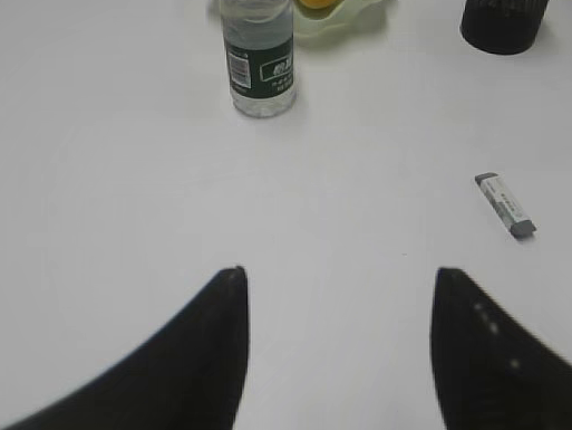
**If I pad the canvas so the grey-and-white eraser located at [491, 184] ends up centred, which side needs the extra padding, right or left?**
right

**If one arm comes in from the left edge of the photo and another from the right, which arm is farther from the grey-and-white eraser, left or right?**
left

